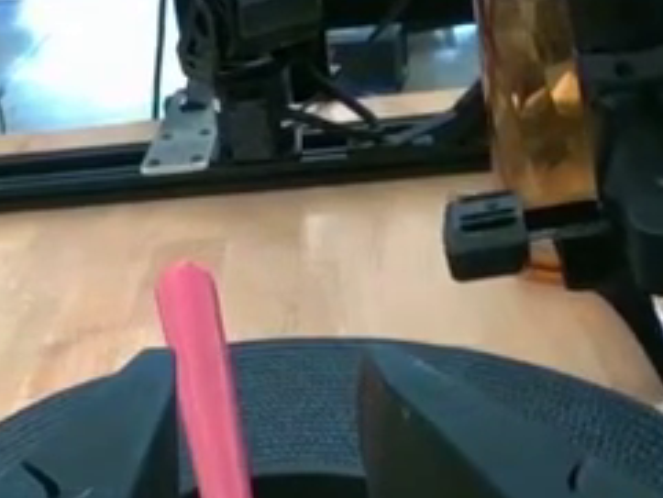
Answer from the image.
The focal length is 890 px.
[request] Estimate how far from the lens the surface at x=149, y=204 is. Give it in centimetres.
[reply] 64.0 centimetres
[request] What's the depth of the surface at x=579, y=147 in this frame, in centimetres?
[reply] 45.8 centimetres
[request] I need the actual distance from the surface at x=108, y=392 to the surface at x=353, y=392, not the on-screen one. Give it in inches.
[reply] 13.1 inches
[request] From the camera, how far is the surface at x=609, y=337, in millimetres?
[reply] 457 millimetres
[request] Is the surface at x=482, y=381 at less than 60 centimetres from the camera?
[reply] yes
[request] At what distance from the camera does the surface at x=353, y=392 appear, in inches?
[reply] 16.4 inches
